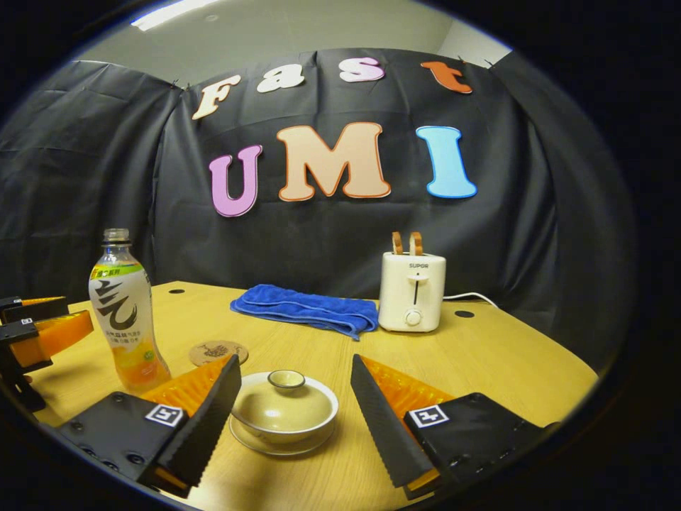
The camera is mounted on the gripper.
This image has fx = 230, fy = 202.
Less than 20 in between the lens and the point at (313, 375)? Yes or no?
Yes
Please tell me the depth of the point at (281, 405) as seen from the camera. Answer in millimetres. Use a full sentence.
The point at (281, 405) is at a depth of 120 mm.
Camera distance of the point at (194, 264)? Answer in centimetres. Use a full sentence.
The camera is separated from the point at (194, 264) by 77.7 cm.
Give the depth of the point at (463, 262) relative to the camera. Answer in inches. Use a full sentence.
The distance between the lens and the point at (463, 262) is 24.3 in.
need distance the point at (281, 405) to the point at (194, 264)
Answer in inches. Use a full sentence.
As the crow flies, the point at (281, 405) to the point at (194, 264) is 33.8 in.
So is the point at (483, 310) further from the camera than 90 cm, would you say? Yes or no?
No
